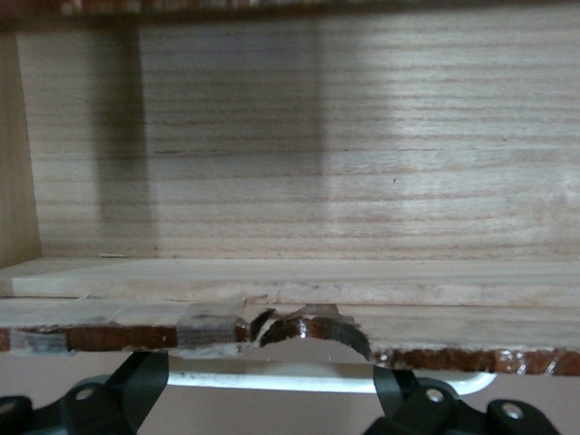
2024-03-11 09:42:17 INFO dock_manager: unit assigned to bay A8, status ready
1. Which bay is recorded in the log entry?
Bay A8
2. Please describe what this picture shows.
The picture shows the inside of an empty, pale wooden compartment with a worn front edge, with black gripper fingers and a white bar visible below it.
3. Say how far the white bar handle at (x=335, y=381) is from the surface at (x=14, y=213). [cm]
17.6 centimeters
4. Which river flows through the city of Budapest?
The Danube flows through Budapest.
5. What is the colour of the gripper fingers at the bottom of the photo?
Black
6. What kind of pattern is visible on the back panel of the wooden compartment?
Horizontal wood grain
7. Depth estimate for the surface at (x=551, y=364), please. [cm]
9.2 centimeters
